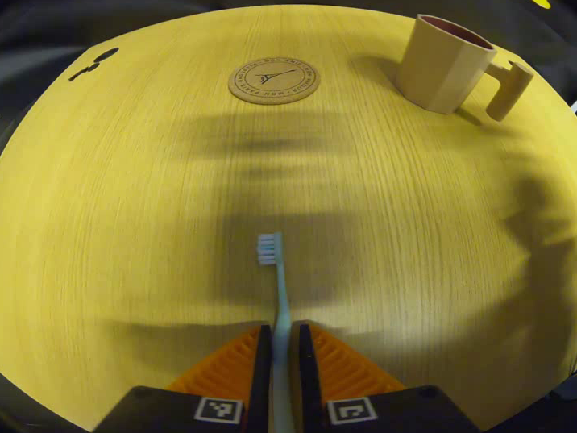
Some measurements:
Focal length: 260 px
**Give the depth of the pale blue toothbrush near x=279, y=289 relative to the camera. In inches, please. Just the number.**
6

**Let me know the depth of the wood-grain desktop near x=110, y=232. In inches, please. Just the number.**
7

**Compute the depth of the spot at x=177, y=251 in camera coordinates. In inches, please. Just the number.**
6

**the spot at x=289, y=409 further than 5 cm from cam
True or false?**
True

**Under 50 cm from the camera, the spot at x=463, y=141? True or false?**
True

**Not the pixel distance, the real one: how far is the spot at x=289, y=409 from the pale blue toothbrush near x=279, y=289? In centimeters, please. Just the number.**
9

